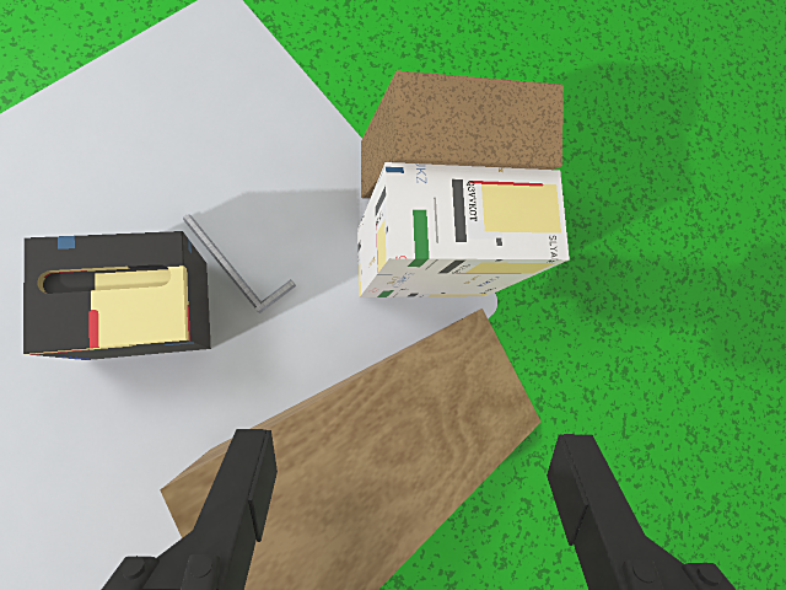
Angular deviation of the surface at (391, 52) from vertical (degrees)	90 degrees
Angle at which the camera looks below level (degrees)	75 degrees
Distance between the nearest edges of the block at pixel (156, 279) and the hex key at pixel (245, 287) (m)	0.005 metres
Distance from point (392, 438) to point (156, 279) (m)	0.123 metres
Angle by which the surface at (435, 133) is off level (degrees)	12 degrees
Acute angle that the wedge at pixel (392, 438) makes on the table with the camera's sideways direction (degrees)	27 degrees
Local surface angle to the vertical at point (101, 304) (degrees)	90 degrees
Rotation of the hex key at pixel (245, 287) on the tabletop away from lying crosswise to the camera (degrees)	50 degrees
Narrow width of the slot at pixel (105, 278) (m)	0.009 metres
